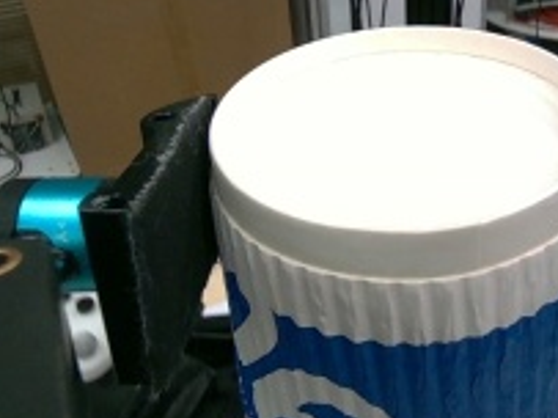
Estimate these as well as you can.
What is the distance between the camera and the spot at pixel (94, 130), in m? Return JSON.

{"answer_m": 1.828}

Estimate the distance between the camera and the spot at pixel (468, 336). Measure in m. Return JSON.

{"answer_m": 0.075}

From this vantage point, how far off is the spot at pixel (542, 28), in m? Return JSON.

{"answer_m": 2.509}

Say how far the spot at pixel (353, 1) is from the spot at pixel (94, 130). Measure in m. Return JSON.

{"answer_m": 0.965}

